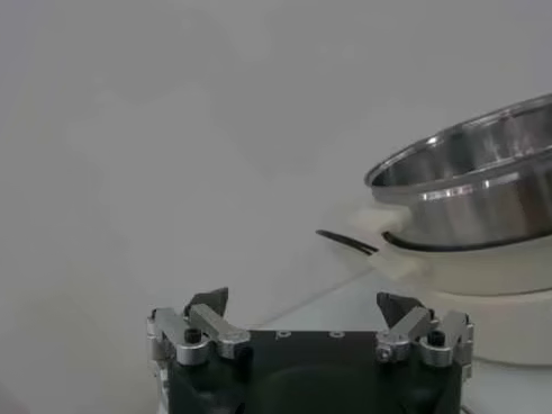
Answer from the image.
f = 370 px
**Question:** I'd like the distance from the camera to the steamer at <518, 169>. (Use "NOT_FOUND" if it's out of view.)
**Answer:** 0.307 metres or so.

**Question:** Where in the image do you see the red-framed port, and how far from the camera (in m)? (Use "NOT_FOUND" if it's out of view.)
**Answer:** NOT_FOUND

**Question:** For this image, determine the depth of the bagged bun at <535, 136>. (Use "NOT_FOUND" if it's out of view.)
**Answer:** NOT_FOUND

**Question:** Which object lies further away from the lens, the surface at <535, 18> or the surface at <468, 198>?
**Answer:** The surface at <535, 18> is the farther one.

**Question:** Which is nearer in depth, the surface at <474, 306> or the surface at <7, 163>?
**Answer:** The surface at <474, 306>, it seems.

